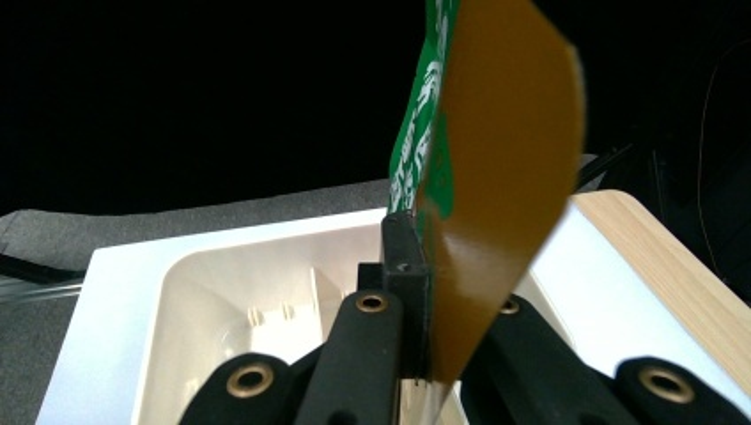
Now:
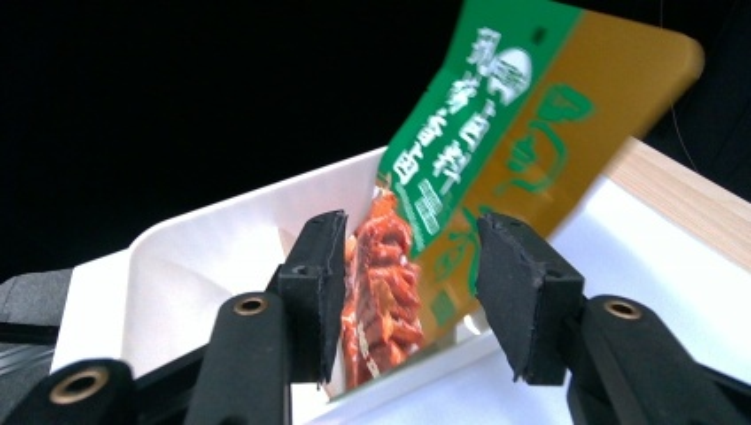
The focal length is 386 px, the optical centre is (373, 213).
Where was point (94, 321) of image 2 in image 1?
[108, 313]
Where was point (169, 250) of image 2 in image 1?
[200, 273]
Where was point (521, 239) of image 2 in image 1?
on the gripper
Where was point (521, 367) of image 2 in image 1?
on the gripper
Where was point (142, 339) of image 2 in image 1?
[164, 368]
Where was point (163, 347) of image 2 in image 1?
[180, 375]
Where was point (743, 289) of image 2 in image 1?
out of view
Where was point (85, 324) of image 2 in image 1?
[99, 315]
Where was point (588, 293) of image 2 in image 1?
hidden
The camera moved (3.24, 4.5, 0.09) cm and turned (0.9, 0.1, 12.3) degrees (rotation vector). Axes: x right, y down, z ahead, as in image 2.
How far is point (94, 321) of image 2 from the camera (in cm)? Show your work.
Match in image 1: (108, 313)
Lens distortion: small
With the camera's turn undone = (108, 313) rotated by (-0.9, -0.1, -12.3) degrees = (134, 374)
Disparity in y = 374 − 321 = 53 px
Pixels from centre = 374 − 213 = 161 px
Depth = (focal length × move down − pixels from centre × move ahead) ÷ disparity = (386 × 4.5 − 161 × 0.09) ÷ 53 = (1737 − 14.49) ÷ 53 = 1722.51 ÷ 53 = 32.5 cm
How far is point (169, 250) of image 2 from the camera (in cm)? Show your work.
Match in image 1: (200, 273)
Lens distortion: small
With the camera's turn undone = (200, 273) rotated by (-0.9, -0.1, -12.3) degrees = (216, 315)
Disparity in y = 315 − 250 = 65 px
Pixels from centre = 315 − 213 = 102 px
Depth = (focal length × move down − pixels from centre × move ahead) ÷ disparity = (386 × 4.5 − 102 × 0.09) ÷ 65 = (1737 − 9.18) ÷ 65 = 1727.82 ÷ 65 = 26.6 cm
